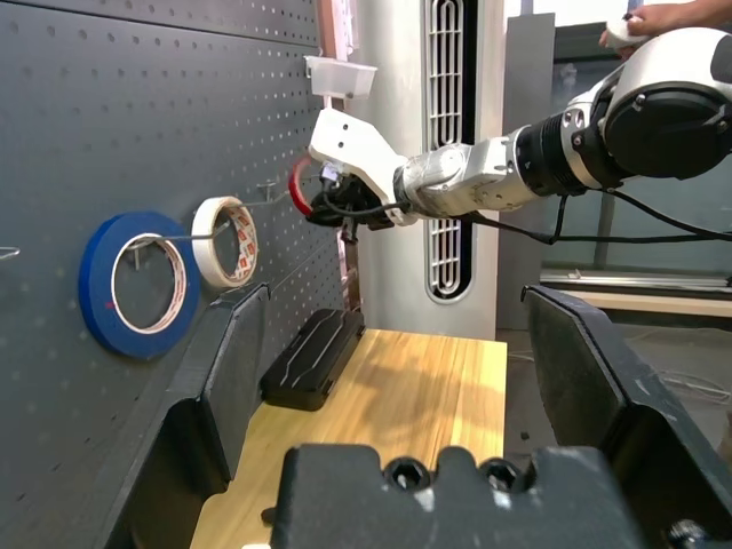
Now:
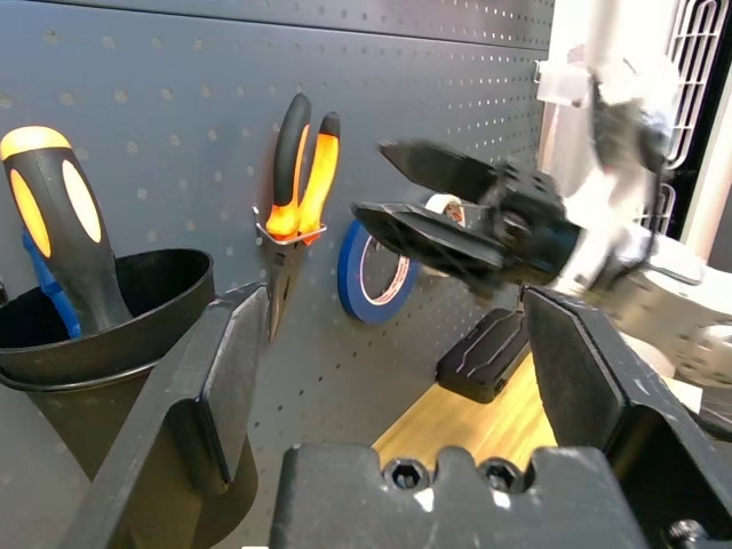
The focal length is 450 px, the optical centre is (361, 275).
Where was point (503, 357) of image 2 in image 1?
[328, 357]
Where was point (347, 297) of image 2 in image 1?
[100, 333]
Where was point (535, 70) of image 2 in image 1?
[306, 65]
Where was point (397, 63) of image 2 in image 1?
[114, 50]
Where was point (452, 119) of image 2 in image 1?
[212, 115]
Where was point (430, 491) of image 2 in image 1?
on the gripper
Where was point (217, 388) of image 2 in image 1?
on the gripper
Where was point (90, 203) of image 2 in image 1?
out of view
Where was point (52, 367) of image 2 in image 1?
out of view
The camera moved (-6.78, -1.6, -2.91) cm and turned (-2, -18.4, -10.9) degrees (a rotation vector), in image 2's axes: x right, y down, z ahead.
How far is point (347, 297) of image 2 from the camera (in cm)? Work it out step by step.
Same point in image 1: (100, 333)
Lens distortion: small
Corrected for the turn = (100, 333) rotated by (2, 18.4, 10.9) degrees = (263, 280)
Shift in x = 263 - 347 = -84 px
Pixels from centre = 263 - 361 = -98 px
Depth = (focal length × move right - pixels from centre × move ahead) / shift = (450 × (-6.78) - (-98) × (-2.91)) / (-84) = (-3051 - 285.18) / (-84) = -3336.18 / (-84) = 39.7 cm
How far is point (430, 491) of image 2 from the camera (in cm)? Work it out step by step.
Same point in image 1: it moves with the camera, so can't triangulate
Estimated depth ≈ 5.7 cm
